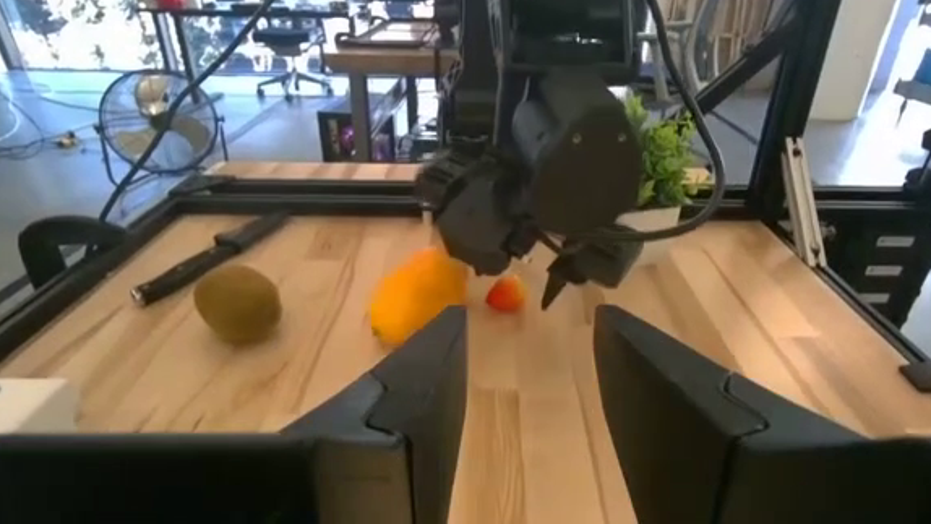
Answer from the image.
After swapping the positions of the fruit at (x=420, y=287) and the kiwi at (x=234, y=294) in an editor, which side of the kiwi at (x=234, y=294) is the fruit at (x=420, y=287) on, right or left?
left
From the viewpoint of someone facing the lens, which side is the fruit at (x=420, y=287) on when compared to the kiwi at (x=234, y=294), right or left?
left
